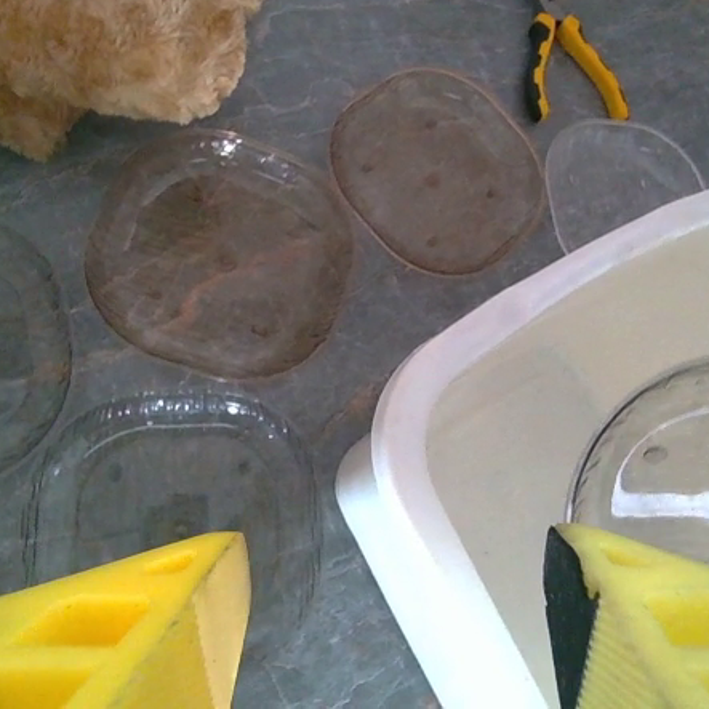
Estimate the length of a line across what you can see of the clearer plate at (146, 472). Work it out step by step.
Physical size ≈ 14.8 cm
Opposite edges: (49, 456), (317, 555)
Apparent size = √((317 − 49)² + (555 − 456)²) = 286 px
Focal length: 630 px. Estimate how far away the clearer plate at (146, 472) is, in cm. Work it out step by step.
Distance from the camera = focal length × physical size / apparent size = 630 × 14.8 / 286 = 32.6 cm
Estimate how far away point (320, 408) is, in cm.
36.6
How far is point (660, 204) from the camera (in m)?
0.49
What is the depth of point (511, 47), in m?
0.49
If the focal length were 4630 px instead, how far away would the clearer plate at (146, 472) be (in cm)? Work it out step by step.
Distance from the camera = focal length × physical size / apparent size = 4630 × 14.8 / 286 = 239.6 cm
